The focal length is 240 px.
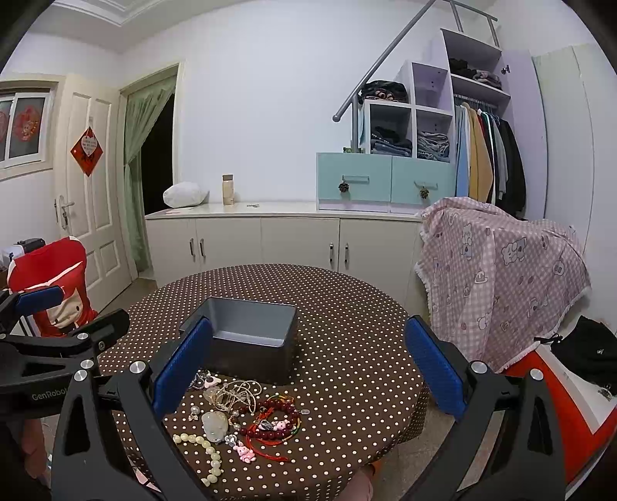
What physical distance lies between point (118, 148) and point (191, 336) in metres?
2.471

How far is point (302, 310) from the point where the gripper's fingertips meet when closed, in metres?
0.311

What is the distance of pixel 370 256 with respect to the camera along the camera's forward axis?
3.621 feet

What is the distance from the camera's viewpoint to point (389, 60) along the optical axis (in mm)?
1128

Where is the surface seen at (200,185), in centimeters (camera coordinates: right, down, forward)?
(-75.7, -46.1, 151.1)

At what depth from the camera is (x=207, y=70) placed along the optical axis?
4.198ft

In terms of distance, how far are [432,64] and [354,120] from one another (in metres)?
0.612

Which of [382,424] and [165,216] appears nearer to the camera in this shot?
[382,424]

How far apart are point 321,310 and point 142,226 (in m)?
2.459

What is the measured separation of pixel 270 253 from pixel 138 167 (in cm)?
202.5

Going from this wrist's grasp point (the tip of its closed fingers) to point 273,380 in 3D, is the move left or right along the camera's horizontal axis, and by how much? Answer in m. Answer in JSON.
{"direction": "left", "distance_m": 0.044}

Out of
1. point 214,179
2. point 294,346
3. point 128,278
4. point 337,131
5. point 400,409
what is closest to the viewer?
point 400,409

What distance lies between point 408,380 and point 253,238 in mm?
1000

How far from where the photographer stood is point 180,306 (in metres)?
0.423

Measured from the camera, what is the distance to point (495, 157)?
0.888 meters

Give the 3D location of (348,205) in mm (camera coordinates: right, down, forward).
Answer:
(199, -225, 1150)

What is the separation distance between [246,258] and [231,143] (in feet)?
2.749

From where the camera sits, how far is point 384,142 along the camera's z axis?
3.413 ft

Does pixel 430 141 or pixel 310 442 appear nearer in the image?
pixel 310 442

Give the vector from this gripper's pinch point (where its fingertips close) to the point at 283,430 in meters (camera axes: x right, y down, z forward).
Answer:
(-0.026, 0.146, 0.062)

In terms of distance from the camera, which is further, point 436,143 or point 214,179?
point 214,179

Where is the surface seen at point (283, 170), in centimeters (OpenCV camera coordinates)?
(-15.7, -51.7, 146.3)

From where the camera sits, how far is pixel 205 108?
4.524 ft

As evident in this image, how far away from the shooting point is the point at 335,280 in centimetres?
54.8

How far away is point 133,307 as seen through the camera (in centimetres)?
39.6

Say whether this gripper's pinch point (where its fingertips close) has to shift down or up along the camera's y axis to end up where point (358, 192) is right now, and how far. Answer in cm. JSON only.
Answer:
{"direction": "up", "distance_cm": 32.2}

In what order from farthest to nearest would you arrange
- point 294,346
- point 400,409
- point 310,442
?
point 294,346
point 400,409
point 310,442
